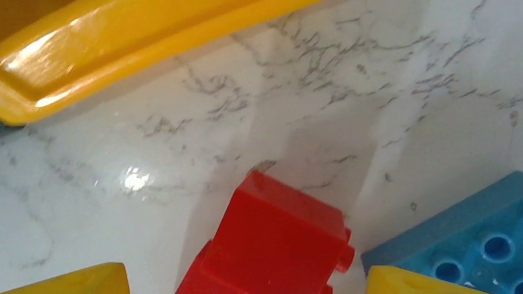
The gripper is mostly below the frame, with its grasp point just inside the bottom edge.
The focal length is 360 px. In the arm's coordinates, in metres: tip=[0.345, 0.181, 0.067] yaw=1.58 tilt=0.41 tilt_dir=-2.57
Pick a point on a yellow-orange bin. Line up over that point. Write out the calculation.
Yellow-orange bin: pixel (162, 2)
Where the gripper would land: (263, 251)
Error right in the image ~ -0.027 m
Error up in the image ~ 0.075 m
Image right, in the arm's axes = (cos(yaw), sin(yaw)) = (cos(1.58), sin(1.58)) = (-0.009, 1.000)
Image up, in the arm's axes = (-sin(yaw), cos(yaw)) = (-1.000, -0.009)
Move = error right * image right + error up * image up = -0.027 * (-0.009, 1.000) + 0.075 * (-1.000, -0.009) = (-0.075, -0.028) m
Target = tip + move = (0.345, 0.181) + (-0.075, -0.028) = (0.270, 0.153) m
Distance to move = sqrt((-0.075)**2 + (-0.028)**2) = 0.080 m
Lined up before moving (within 0.02 m)? 0.080 >= 0.02, so no
